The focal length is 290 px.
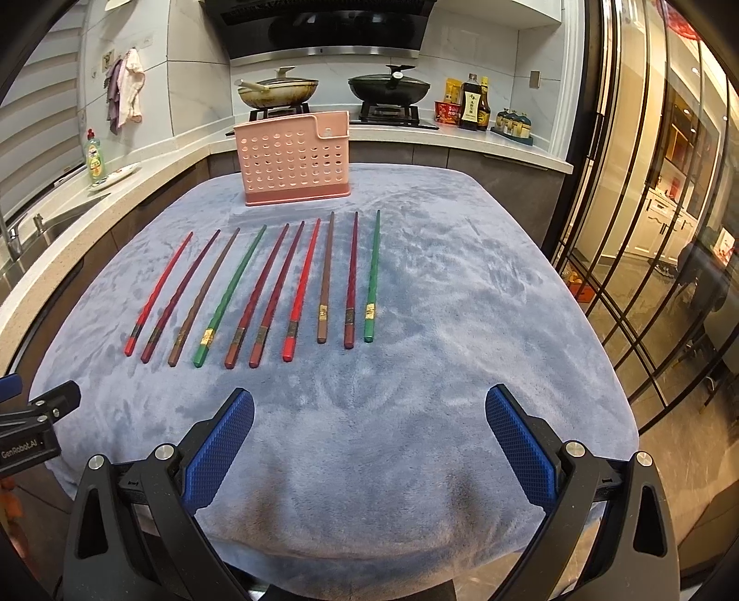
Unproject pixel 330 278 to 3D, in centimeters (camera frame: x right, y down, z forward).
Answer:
(-4.2, -3.4, 29.2)

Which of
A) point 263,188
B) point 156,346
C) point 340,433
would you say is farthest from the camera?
point 263,188

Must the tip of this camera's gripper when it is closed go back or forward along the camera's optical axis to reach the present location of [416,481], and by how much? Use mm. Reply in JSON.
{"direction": "forward", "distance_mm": 21}

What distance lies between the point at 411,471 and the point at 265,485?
9.1 cm

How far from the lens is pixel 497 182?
0.89 metres

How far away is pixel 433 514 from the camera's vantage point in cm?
13.5

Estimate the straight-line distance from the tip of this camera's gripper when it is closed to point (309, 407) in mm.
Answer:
79

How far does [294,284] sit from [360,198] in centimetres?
23.7

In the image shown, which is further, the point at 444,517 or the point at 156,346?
the point at 156,346

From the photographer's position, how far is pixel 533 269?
1.037 feet

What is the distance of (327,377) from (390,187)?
40.7cm

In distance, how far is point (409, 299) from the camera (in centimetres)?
26.7

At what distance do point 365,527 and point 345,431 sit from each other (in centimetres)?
6.6

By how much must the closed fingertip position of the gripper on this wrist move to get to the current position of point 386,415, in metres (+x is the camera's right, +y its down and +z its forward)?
(0.009, 0.034, 0.054)

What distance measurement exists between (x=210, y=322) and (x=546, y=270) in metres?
0.39

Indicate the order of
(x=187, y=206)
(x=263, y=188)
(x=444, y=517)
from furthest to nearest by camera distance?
(x=187, y=206)
(x=263, y=188)
(x=444, y=517)

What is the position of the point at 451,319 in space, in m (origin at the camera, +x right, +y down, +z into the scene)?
(0.071, 0.008, 0.249)

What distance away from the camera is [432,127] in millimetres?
833

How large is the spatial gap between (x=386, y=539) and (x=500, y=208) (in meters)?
0.52

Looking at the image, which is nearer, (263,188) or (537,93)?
(263,188)

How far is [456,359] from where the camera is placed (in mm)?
217

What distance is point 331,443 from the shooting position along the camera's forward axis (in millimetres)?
169

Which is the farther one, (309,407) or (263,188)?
(263,188)

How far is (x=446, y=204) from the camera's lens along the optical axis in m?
0.44

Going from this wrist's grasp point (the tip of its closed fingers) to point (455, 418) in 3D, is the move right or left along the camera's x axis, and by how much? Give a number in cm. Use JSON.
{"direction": "right", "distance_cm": 5.6}

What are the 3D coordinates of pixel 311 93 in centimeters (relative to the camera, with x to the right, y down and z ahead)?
(-23.4, -84.1, 85.5)

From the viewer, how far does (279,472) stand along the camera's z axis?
151 millimetres
